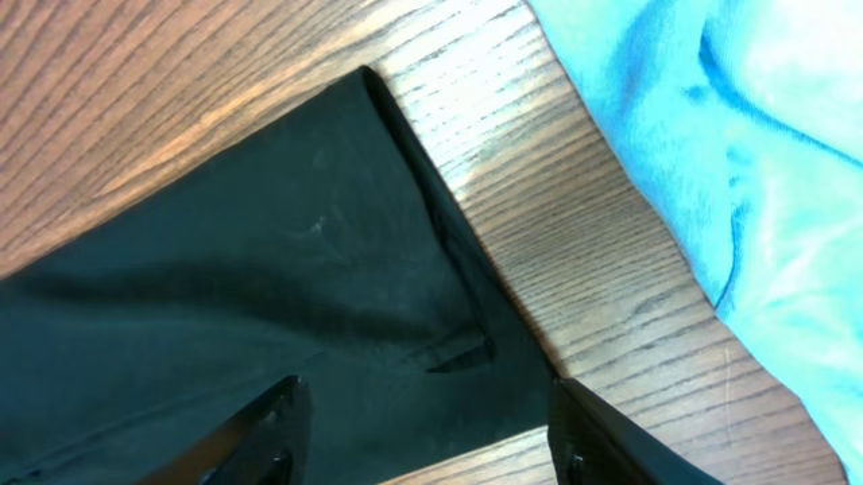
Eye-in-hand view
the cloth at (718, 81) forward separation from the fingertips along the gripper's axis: 8.2 centimetres
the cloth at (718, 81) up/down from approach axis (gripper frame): 6.0 centimetres up
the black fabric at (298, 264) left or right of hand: left
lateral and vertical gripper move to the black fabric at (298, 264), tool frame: 6.6 centimetres left / 3.1 centimetres down
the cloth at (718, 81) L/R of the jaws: right
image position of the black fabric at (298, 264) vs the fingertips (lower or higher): higher
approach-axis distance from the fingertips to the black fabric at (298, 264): 12.3 centimetres
